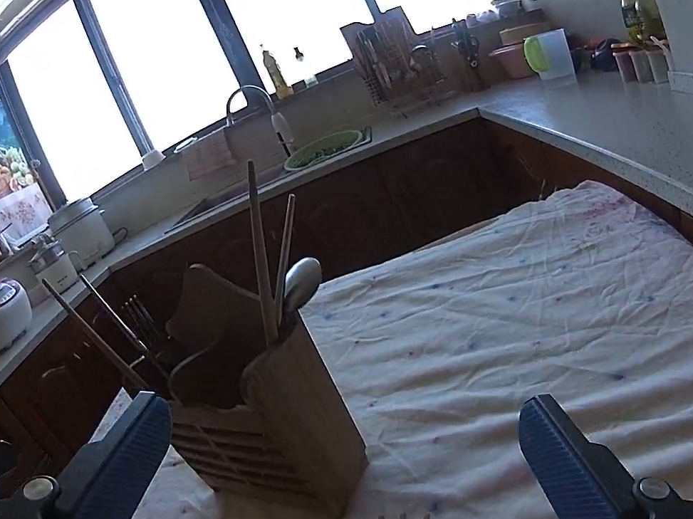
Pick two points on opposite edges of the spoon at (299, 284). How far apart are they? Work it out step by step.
True size ≈ 3.3 cm
Edges: (282, 301), (320, 264)
Size in the image = sqrt((320 - 282)^2 + (301 - 264)^2) = 53 px
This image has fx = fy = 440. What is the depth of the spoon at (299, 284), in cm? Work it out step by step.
Depth = focal length * true size / size in the image = 440 * 3.3 / 53 = 27.4 cm
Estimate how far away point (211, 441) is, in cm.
29.0
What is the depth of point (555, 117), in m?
0.773
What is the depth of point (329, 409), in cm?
29.0
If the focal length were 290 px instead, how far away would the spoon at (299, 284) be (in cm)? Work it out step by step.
Depth = focal length * true size / size in the image = 290 * 3.3 / 53 = 18.1 cm
